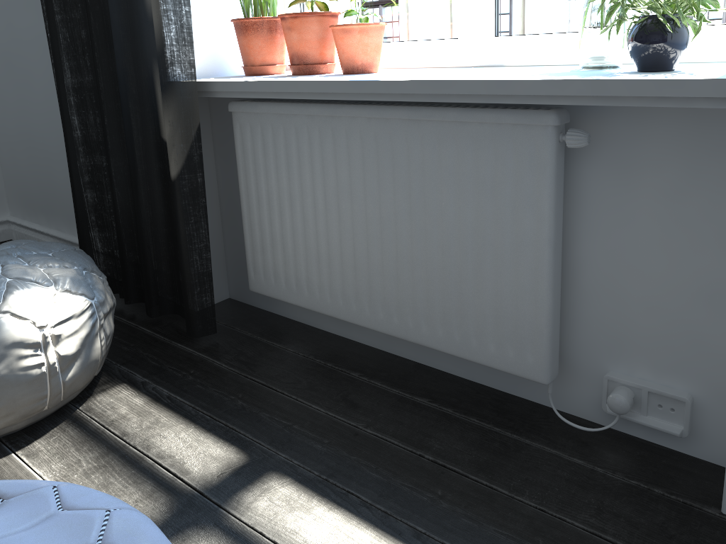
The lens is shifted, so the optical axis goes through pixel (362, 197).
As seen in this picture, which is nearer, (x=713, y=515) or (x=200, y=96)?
(x=713, y=515)

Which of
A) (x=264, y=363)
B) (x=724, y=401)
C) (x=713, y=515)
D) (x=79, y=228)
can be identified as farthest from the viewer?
(x=79, y=228)

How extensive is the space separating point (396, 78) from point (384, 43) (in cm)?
60

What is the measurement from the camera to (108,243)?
2.17 m

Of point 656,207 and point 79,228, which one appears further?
point 79,228

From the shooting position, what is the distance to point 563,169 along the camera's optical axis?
4.16ft

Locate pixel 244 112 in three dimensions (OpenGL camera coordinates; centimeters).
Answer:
(-34, 24, -180)

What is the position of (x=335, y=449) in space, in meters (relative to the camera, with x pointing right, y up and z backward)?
(-0.06, -0.55, -1.35)

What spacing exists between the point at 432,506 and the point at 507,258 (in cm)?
51

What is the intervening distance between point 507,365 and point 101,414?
38.8 inches

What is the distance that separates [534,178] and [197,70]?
1.20 m

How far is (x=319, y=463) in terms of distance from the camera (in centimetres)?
131

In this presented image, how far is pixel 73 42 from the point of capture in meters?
2.01

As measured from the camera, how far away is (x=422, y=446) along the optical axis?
135cm

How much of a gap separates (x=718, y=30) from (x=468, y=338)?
0.89 meters

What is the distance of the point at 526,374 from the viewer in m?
1.38

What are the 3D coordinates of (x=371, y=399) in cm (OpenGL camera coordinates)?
(2, -50, -153)

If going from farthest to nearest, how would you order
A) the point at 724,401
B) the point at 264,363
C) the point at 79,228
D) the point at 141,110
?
the point at 79,228
the point at 141,110
the point at 264,363
the point at 724,401

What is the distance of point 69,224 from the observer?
266 cm

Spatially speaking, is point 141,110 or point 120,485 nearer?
point 120,485

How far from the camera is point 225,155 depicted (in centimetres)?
205

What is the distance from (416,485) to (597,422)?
454mm

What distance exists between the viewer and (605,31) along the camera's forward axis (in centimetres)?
127
